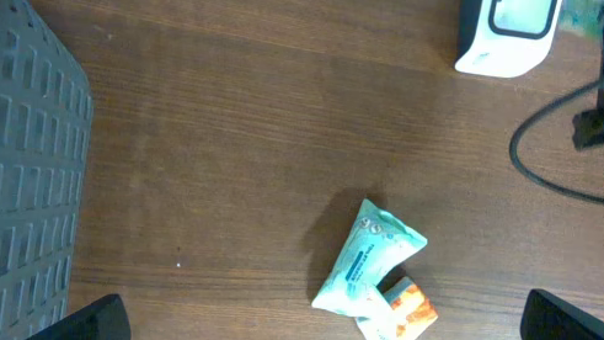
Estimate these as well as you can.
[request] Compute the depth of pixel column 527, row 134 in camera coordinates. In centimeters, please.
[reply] Around 47.1 centimeters.
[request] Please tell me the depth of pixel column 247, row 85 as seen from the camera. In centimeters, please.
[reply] Close to 43.6 centimeters.
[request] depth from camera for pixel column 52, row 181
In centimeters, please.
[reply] The depth is 30.7 centimeters.
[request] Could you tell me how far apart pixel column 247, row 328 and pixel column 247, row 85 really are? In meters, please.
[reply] The distance is about 0.257 meters.
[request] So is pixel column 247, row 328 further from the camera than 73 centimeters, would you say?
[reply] No
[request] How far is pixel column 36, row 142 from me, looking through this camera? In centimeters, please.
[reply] 27.3 centimeters or so.
